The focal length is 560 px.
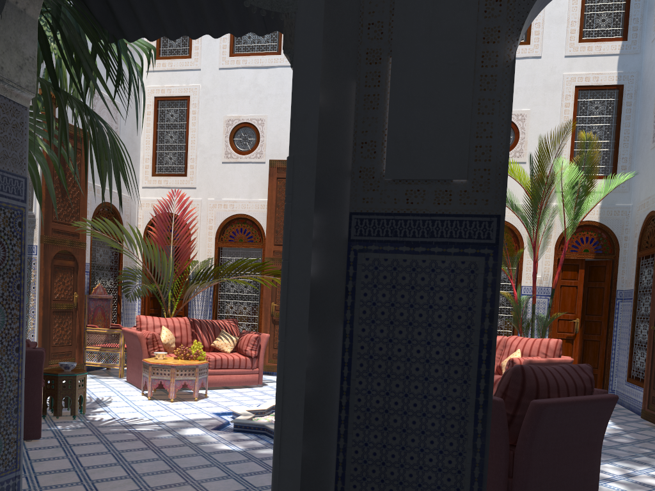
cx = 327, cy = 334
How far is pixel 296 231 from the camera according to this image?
5.15ft

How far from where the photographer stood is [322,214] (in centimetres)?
185

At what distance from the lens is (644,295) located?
555 cm

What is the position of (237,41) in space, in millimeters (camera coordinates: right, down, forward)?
(-1450, -4715, 9039)

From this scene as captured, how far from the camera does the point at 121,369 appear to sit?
5.90 meters

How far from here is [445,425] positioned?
1.79 metres

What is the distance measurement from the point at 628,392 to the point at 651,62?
326 centimetres

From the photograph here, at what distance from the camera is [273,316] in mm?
6614

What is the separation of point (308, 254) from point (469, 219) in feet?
1.78

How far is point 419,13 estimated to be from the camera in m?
1.74

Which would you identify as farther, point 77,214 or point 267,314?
point 267,314

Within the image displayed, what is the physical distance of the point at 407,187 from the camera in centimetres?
178

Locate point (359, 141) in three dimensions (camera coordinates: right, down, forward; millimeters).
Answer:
(102, -620, 1806)

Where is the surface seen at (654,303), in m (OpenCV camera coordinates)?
(2.74, -0.26, 4.70)

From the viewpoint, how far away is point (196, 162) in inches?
269

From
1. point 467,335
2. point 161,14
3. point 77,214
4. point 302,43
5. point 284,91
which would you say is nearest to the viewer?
point 302,43

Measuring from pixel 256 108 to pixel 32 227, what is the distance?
114 inches

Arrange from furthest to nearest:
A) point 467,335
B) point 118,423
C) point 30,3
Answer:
point 118,423 → point 30,3 → point 467,335

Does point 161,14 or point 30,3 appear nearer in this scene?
point 30,3

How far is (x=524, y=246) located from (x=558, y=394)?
13.2 feet

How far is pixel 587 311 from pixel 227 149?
4539 millimetres

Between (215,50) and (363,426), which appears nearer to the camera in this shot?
(363,426)

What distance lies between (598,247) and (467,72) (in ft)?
16.1
